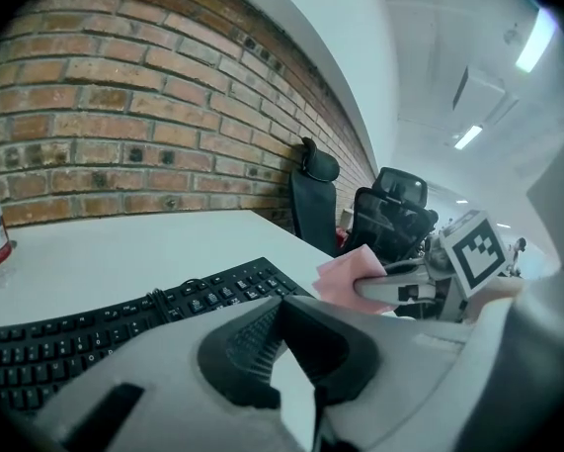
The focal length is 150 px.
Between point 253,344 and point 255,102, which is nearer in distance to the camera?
point 253,344

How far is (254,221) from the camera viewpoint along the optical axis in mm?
488

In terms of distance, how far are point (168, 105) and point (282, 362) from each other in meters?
0.518

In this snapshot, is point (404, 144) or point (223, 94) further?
point (404, 144)

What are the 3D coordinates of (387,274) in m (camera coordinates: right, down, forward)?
(0.147, 0.068, 0.178)

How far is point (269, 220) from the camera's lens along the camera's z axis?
28.12 inches

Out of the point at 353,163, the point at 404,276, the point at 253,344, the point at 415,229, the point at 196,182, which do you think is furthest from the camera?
the point at 353,163

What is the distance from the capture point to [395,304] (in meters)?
0.146

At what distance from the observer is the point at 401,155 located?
2298 millimetres

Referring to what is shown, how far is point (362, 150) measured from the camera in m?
1.447

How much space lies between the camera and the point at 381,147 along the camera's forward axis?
152.4 cm

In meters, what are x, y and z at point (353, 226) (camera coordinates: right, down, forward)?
(0.512, 0.001, 1.015)

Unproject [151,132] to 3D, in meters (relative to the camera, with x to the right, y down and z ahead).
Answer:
(-0.302, -0.219, 0.242)

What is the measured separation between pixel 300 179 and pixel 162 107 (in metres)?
0.475

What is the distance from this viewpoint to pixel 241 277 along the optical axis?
19.4 centimetres

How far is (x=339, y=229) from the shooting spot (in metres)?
1.595

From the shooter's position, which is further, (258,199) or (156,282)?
(258,199)

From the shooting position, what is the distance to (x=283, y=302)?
10.0 centimetres

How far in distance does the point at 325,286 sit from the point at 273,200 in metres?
0.517

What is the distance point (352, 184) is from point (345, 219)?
1.408 ft

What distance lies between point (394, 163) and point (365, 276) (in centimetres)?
336.9

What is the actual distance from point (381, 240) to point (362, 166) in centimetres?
120.6

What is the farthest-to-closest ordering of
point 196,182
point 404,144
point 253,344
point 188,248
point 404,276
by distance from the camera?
1. point 404,144
2. point 196,182
3. point 188,248
4. point 404,276
5. point 253,344
